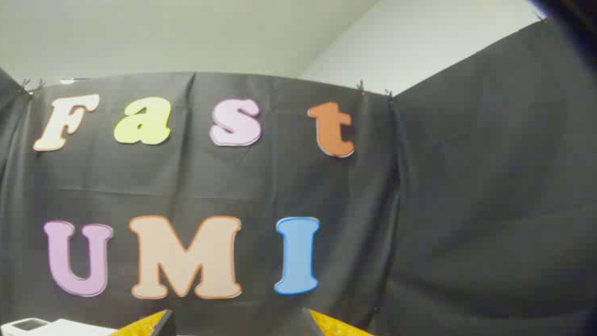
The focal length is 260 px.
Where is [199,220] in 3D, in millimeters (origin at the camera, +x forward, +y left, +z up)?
(790, 326, -195)

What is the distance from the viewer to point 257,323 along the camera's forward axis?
73.5cm

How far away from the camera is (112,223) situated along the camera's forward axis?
25.89 inches

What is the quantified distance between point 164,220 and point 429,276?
989mm

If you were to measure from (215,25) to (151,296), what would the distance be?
2029 millimetres

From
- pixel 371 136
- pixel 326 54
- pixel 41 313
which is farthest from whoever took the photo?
pixel 326 54

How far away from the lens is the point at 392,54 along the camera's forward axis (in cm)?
136.7

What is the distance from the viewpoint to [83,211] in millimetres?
619

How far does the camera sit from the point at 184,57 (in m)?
1.93

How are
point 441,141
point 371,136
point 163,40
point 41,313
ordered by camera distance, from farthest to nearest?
point 163,40, point 371,136, point 441,141, point 41,313

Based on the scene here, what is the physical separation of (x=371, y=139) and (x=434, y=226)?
0.52m

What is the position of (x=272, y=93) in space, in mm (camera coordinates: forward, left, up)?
(1088, 98, 374)

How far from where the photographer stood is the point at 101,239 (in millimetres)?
621

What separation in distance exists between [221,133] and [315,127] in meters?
0.40

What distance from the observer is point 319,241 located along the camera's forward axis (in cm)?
93.4

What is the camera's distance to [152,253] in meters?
0.69

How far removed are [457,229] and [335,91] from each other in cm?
86.4

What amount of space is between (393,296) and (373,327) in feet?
0.65

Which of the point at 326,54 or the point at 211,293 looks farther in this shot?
the point at 326,54

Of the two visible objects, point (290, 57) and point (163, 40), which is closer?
point (163, 40)

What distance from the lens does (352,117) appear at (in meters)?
1.19

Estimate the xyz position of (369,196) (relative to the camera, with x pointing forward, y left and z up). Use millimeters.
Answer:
(1055, -302, -128)

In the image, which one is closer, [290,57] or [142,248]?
[142,248]
